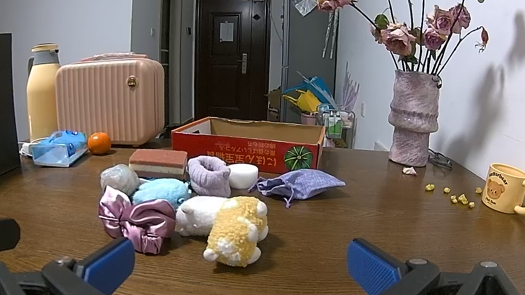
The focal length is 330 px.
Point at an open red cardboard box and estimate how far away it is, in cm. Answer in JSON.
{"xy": [248, 146], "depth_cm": 67.4}
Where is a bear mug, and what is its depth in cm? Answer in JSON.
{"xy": [509, 188], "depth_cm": 46.2}
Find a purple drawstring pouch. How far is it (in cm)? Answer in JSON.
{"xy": [300, 183], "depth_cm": 55.4}
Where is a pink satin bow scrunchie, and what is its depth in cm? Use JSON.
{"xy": [136, 219], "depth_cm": 37.8}
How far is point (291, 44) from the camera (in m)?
3.131
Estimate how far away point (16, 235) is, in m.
0.157
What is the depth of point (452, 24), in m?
0.562
